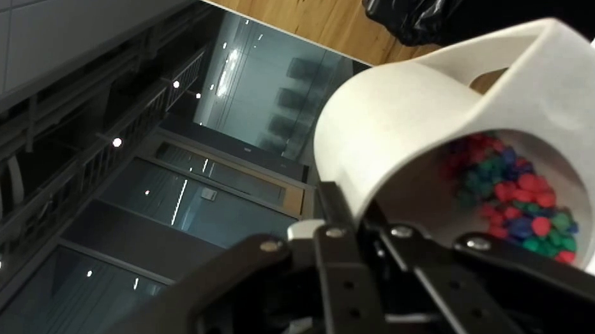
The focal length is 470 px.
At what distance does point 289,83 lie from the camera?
6.16 m

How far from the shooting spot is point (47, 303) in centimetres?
438.2

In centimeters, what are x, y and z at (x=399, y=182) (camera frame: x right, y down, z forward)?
(4.6, 0.7, 21.6)

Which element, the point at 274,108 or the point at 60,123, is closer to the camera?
the point at 60,123

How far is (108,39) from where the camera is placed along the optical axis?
3.90 meters

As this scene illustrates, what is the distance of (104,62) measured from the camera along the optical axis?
4.31 m

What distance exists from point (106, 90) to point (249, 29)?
2.28 meters

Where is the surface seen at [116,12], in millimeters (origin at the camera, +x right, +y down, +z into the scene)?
(-1541, -1319, 3835)

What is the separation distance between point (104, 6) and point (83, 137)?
1537 millimetres

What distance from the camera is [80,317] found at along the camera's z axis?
4.38m

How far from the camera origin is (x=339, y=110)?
18.8 cm

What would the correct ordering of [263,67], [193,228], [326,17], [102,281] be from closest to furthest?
[326,17]
[102,281]
[193,228]
[263,67]

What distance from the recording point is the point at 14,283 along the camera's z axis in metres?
3.97

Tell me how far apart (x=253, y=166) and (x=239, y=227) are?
952 mm

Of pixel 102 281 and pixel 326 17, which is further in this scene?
pixel 102 281

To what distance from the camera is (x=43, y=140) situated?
4071 mm

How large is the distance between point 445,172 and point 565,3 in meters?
1.71

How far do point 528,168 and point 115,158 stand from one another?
219.33 inches

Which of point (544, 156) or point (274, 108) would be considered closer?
point (544, 156)

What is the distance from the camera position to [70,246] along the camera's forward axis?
4.65m

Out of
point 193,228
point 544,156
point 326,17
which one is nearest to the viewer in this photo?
point 544,156

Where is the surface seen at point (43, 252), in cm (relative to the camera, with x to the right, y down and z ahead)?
(-241.6, 81.8, 431.3)

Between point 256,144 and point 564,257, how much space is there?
6.43 metres
